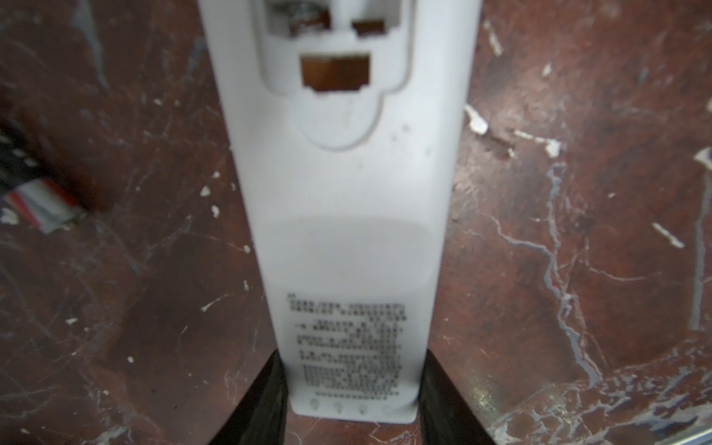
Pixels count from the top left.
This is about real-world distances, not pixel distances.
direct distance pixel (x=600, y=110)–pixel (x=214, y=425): 7.7 inches
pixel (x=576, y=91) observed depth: 2.4 inches
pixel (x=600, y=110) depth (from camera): 2.5 inches
